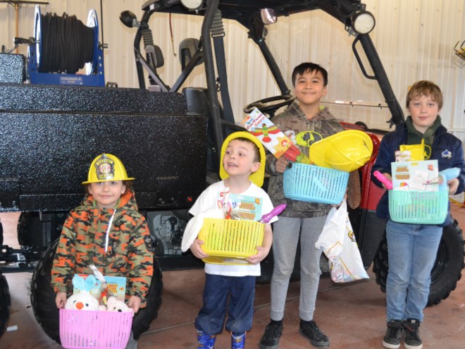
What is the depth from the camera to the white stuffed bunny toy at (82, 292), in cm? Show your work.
Edges: (82, 275), (82, 310)
Actual span parallel to the image plane ≈ 17.0 cm
Apparent span = 310 - 275 = 35 px
Focal length ≈ 580 px
Depth = focal length × actual span / apparent span = 580 × 17.0 / 35 = 281.7 cm
